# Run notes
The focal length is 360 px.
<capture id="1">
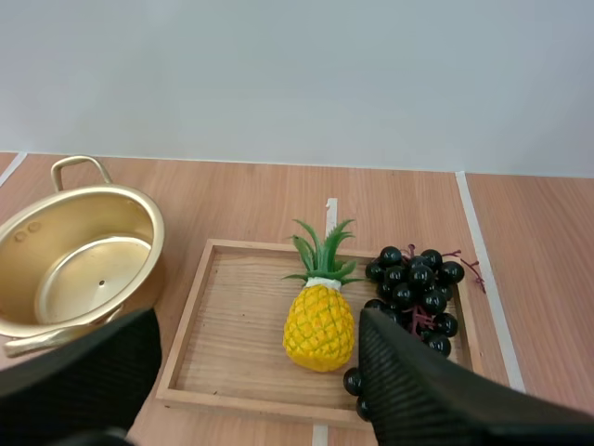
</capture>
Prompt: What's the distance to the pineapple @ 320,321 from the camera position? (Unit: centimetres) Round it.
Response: 27 centimetres

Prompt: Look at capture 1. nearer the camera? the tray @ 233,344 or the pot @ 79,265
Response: the tray

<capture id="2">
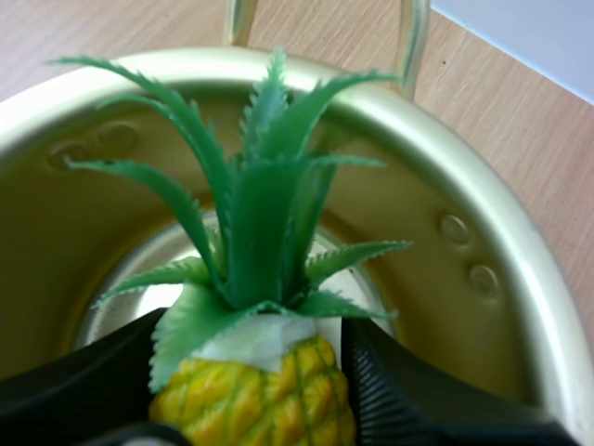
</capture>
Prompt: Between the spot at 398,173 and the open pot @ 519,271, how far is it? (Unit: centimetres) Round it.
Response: 4 centimetres

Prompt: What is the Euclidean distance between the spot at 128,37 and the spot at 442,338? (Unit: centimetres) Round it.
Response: 20 centimetres

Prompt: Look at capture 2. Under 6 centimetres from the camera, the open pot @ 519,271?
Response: nope

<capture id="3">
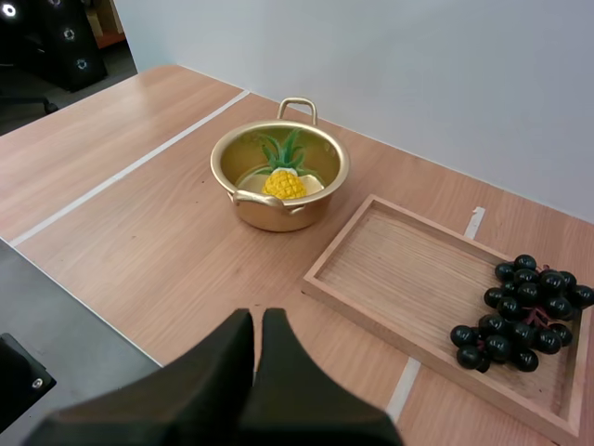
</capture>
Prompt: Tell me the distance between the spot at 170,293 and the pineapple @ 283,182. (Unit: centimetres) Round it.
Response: 17 centimetres

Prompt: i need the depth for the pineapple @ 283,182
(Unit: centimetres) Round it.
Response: 42 centimetres

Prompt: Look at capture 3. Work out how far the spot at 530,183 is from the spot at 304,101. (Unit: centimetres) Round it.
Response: 33 centimetres

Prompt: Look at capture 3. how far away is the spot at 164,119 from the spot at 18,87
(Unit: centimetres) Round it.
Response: 213 centimetres

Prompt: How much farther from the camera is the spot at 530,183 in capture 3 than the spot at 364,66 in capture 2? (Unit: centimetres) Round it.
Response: 31 centimetres

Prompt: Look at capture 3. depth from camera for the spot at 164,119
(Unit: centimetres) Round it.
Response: 60 centimetres

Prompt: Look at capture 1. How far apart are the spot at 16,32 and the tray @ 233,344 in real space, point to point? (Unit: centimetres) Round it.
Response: 39 centimetres

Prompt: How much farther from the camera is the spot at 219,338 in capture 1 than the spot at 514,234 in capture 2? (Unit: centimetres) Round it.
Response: 25 centimetres

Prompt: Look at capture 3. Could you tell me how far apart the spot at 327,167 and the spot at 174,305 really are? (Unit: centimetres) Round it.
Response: 25 centimetres

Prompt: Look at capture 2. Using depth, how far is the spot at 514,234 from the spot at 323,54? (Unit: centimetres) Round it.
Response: 14 centimetres

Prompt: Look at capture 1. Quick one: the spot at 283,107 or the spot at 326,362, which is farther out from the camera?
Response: the spot at 283,107

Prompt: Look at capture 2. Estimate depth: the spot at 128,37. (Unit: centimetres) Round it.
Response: 18 centimetres

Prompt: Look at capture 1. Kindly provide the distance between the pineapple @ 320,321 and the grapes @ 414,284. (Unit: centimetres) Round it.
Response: 9 centimetres

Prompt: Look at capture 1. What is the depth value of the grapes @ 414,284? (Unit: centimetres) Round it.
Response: 30 centimetres

